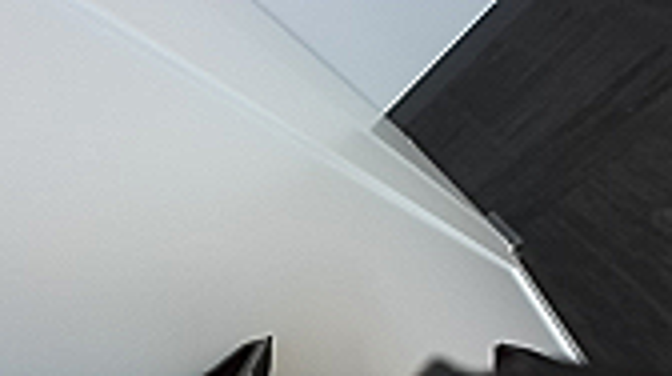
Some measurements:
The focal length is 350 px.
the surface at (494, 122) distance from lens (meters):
0.99
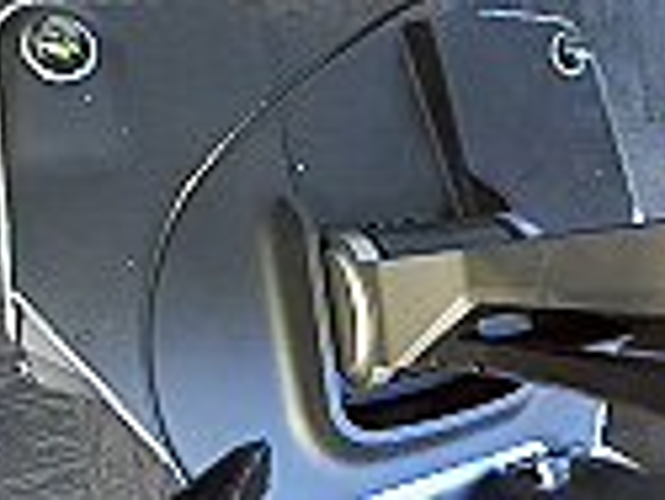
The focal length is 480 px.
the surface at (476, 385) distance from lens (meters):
0.47
